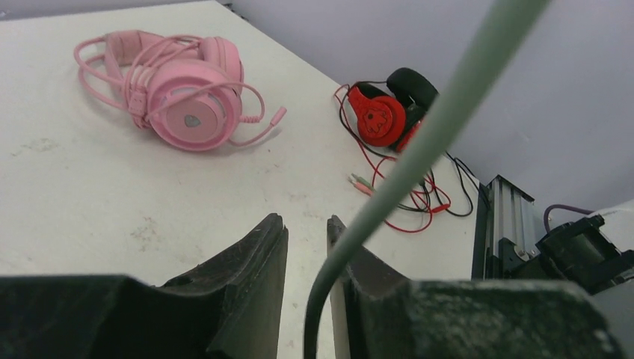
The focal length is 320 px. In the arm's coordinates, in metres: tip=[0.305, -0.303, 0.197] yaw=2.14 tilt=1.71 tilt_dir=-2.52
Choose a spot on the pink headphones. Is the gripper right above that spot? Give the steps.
Pink headphones: pixel (179, 87)
Where the gripper would land: (217, 355)
Offset right in the picture ≈ -0.111 m
Offset up in the picture ≈ 0.215 m
Picture right, in the arm's axes = (cos(yaw), sin(yaw)) = (cos(2.14), sin(2.14)) = (-0.539, 0.842)
Picture up, in the arm's axes = (-sin(yaw), cos(yaw)) = (-0.842, -0.539)
Move = offset right * picture right + offset up * picture up = -0.111 * (-0.539, 0.842) + 0.215 * (-0.842, -0.539) = (-0.121, -0.209) m
New position = tip + move = (0.305, -0.303) + (-0.121, -0.209) = (0.184, -0.512) m
Distance to move = sqrt((-0.121)^2 + (-0.209)^2) = 0.241 m
Lined up (within 0.02 m)? 0.241 >= 0.02, so no
